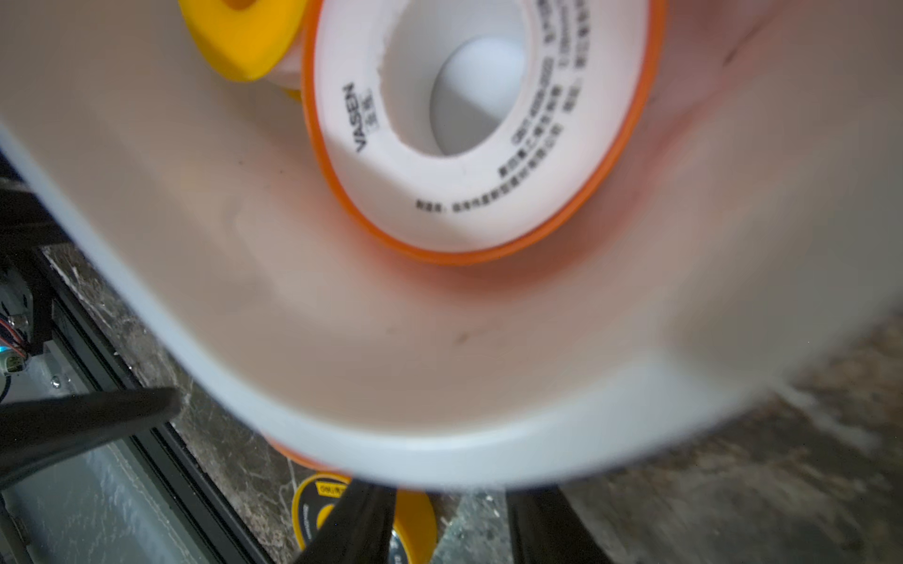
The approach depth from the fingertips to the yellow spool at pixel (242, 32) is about 36 millimeters.
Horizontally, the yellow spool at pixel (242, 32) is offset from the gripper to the left.
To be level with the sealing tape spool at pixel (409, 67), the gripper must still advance 20 millimeters.
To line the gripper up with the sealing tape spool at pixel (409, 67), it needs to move 10 millimeters left.
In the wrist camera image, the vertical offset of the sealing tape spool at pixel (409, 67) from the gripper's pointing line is 96 millimeters up.
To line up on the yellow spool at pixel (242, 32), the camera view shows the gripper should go up.
